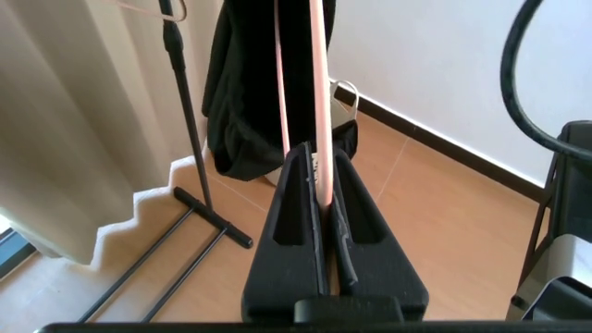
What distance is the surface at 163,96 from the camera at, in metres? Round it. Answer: 1.06 m
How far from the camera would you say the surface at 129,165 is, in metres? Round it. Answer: 1.06 m
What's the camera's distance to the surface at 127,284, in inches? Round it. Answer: 41 in
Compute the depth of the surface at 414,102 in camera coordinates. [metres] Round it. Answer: 1.45 m
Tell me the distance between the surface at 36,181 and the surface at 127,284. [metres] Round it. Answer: 0.45 m
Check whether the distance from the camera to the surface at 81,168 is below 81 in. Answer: yes
